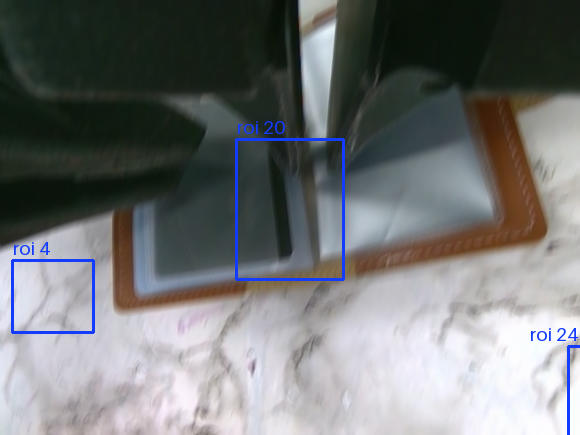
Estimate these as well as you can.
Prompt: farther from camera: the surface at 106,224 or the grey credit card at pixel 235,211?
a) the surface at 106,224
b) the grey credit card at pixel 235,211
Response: a

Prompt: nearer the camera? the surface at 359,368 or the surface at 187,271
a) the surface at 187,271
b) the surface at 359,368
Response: b

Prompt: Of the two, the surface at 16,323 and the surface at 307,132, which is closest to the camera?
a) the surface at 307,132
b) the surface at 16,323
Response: a

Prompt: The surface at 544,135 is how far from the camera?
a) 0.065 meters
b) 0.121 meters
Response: b

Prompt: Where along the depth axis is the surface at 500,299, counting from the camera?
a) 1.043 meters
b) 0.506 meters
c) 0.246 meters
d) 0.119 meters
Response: d

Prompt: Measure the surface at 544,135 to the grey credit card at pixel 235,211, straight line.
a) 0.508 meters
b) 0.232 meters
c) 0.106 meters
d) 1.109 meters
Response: c

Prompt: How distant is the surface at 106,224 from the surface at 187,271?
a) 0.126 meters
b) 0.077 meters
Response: b

